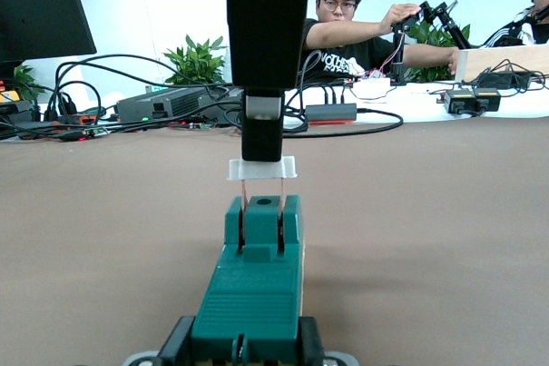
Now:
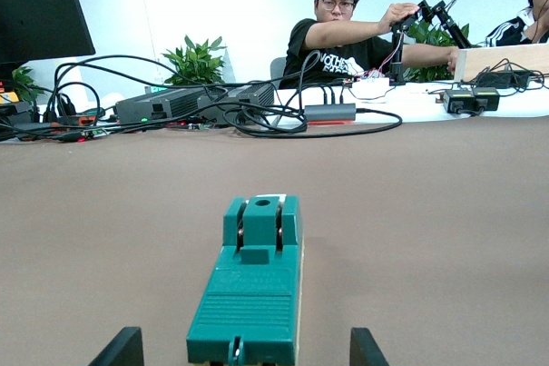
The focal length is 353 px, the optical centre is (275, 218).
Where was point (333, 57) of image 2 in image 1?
[334, 57]
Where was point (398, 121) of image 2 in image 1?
[399, 121]
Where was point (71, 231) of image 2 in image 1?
[72, 229]
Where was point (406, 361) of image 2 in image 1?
[406, 360]
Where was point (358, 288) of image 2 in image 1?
[360, 287]
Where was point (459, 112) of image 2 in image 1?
[460, 112]
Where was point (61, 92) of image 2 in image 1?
[62, 91]
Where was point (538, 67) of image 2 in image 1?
[539, 68]
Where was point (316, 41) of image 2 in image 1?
[317, 41]
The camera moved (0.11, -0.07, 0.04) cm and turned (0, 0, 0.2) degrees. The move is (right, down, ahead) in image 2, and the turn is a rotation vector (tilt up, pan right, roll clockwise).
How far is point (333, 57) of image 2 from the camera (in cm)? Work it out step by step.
Same point in image 1: (334, 57)
Lens distortion: small
With the camera's turn undone = (334, 57) rotated by (0, 0, -0.2) degrees = (333, 57)
Shift in x = 333 − 333 = 0 px, too small to triangulate
Estimated depth ≈ 159.4 cm
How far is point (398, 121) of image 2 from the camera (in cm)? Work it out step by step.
Same point in image 1: (399, 121)
Lens distortion: small
With the camera's turn undone = (399, 121) rotated by (0, 0, -0.2) degrees = (399, 121)
Shift in x = 399 − 398 = 1 px, too small to triangulate
Estimated depth ≈ 58.6 cm
